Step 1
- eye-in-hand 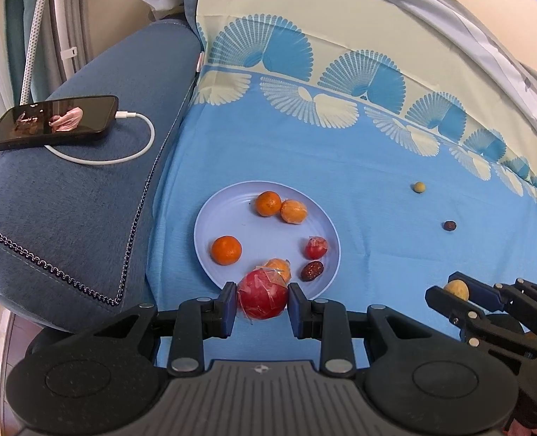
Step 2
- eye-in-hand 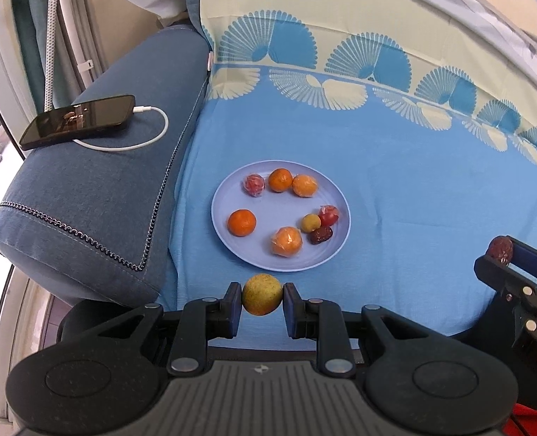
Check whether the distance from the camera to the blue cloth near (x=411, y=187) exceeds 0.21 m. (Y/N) Y
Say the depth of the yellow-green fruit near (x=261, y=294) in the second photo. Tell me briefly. About 0.13 m.
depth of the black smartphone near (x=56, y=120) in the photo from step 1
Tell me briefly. Close to 0.19 m.
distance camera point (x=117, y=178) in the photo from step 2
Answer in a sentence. It's roughly 0.25 m from the lens.
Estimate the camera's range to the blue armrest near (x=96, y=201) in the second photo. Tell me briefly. 0.22 m or so.
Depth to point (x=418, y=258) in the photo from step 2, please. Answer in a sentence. Point (x=418, y=258) in the photo from step 2 sits about 0.36 m away.
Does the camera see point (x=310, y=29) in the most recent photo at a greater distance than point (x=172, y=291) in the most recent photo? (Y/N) Y
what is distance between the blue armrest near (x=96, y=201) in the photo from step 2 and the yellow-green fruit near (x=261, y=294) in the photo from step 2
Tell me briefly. Somewhere around 0.20 m.
